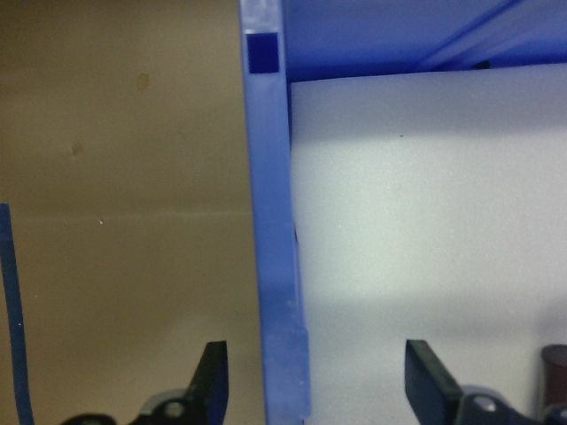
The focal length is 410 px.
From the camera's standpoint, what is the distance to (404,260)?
244mm

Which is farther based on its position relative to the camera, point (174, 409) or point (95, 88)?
point (95, 88)

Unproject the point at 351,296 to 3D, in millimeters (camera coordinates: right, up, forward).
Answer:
(39, -51, 247)

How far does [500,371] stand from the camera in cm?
25.0

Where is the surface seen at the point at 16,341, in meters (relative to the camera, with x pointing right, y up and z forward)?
(-0.180, -0.086, 0.270)

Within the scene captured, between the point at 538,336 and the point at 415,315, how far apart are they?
0.076m

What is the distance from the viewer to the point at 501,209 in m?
0.238

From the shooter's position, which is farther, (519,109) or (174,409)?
(519,109)

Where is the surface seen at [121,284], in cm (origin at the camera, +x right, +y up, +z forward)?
(-10.7, -4.7, 26.4)

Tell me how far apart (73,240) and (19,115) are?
82 millimetres

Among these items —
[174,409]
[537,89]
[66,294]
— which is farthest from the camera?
[66,294]

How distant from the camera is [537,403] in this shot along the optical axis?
0.255 metres

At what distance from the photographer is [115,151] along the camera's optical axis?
0.252m

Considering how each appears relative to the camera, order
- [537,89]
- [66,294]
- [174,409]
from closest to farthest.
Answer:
[174,409] < [537,89] < [66,294]

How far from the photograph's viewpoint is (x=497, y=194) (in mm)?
237

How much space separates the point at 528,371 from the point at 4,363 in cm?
33.8

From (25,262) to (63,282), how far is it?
0.089 feet

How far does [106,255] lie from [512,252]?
249 mm

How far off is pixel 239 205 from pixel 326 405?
13.6 centimetres

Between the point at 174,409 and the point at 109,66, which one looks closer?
the point at 174,409

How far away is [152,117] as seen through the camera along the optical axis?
248 mm

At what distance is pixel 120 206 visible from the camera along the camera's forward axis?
0.842 ft

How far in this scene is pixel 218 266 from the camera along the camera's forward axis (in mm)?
263
